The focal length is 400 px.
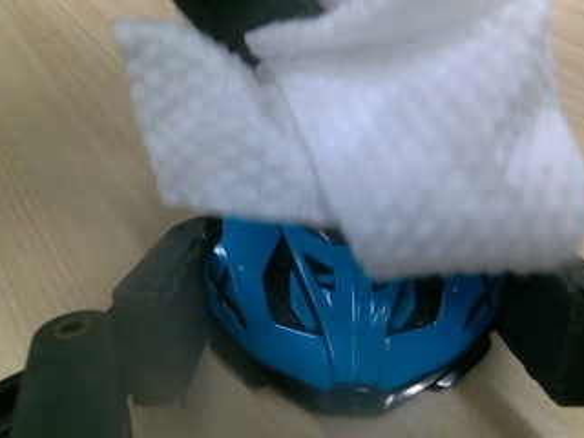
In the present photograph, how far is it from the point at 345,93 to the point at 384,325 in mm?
47

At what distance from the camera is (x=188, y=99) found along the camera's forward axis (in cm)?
7.0

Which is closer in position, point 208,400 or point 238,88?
point 238,88

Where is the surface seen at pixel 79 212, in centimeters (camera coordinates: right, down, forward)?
(-6.4, -0.2, 12.3)

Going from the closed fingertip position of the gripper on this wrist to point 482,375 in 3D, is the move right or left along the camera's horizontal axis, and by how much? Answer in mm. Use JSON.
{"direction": "right", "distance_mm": 31}

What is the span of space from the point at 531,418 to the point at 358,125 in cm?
7.8

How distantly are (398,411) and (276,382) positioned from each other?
0.030m

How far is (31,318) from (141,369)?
63mm

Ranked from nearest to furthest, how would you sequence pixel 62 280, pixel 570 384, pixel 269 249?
pixel 570 384, pixel 269 249, pixel 62 280

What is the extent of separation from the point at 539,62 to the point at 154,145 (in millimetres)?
69

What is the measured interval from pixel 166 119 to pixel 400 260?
4.7 centimetres

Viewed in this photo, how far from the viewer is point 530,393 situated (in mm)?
90

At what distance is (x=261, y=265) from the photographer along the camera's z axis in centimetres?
8.6

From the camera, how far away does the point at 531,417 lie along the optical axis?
87 millimetres

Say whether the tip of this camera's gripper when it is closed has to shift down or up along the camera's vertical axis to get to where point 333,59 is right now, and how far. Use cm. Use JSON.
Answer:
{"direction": "up", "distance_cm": 3.7}

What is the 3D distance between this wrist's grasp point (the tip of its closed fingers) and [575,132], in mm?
90

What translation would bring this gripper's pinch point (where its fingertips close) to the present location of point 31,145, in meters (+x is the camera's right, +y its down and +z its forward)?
(-0.102, -0.031, 0.026)

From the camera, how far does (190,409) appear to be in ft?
0.305

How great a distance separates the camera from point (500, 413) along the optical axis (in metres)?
0.088

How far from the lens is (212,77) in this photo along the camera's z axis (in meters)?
0.071

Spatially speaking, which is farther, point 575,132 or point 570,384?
point 575,132

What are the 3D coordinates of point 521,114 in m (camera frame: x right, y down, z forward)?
(0.037, -0.017, 0.062)

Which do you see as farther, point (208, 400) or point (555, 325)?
point (208, 400)

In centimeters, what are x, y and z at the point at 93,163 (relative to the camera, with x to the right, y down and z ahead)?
(-6.4, -1.8, 13.2)

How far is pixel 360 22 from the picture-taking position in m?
0.080

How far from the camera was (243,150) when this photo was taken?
71 millimetres

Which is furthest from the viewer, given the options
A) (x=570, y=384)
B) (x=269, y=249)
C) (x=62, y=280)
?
(x=62, y=280)
